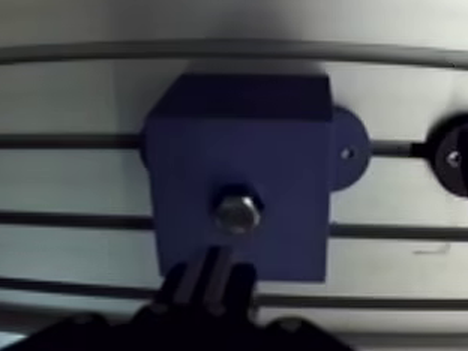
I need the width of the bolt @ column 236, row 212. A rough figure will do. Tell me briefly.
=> Close to 2cm.
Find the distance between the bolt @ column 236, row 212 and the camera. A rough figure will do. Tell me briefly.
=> About 23cm.
